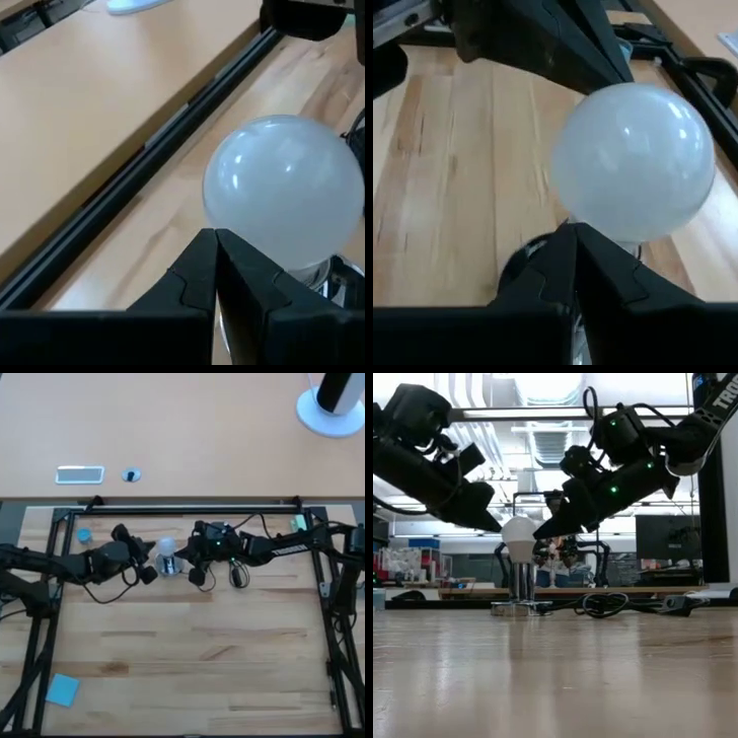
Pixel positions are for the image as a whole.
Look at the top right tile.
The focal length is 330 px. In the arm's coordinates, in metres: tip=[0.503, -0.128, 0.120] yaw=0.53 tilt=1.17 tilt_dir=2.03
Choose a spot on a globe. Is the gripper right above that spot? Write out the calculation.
Globe: at (632, 162)
Where the gripper would land: (537, 356)
Gap right in the picture ≈ 0.016 m
Gap up in the picture ≈ 0.019 m
Picture right, in the arm's axes = (cos(yaw), sin(yaw)) = (cos(0.53), sin(0.53)) = (0.863, 0.506)
Picture up, in the arm's axes = (-sin(yaw), cos(yaw)) = (-0.506, 0.863)
Move = gap right × picture right + gap up × picture up = 0.016 × (0.863, 0.506) + 0.019 × (-0.506, 0.863) = (0.004, 0.024) m
New position = tip + move = (0.503, -0.128) + (0.004, 0.024) = (0.507, -0.104) m
Length of the move = √(0.004² + 0.024²) = 0.024 m
Lined up (within 0.02 m)? 0.024 ≥ 0.02, so no
